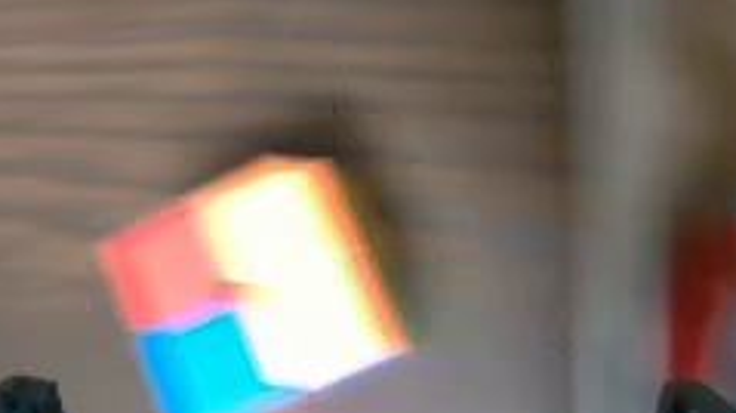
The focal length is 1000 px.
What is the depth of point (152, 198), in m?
0.29
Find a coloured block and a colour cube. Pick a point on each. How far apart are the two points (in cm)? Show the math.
Coloured block: at (214, 396), depth ≈ 22.7 cm
Colour cube: at (254, 303), depth ≈ 23.0 cm
Offset across the image ≈ 2.2 cm
Depth offset = 23.0 - 22.7 = 0.3 cm
Straight-line distance = √(offset across the image² + depth offset²) = √(2.2² + 0.3²) = 2.2 cm
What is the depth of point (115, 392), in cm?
28.3
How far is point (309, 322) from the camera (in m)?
0.23
